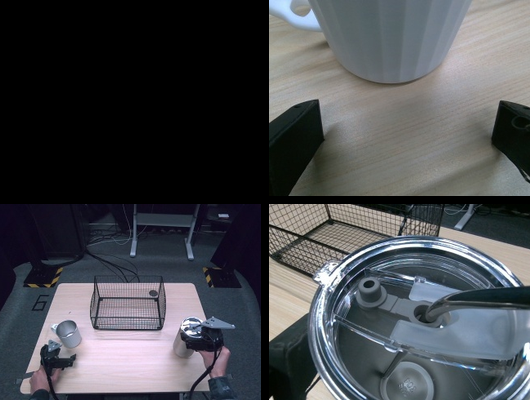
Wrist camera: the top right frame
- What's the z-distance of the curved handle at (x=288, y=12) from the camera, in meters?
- Depth: 0.098 m.
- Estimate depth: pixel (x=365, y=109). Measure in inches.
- Close to 4.2 in.
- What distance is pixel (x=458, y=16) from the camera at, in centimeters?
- Its depth is about 8.2 cm.
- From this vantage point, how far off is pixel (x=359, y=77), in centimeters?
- Close to 11.6 cm.
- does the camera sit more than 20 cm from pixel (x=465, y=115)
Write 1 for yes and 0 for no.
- 0
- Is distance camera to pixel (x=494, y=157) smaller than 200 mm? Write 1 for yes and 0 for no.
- 1
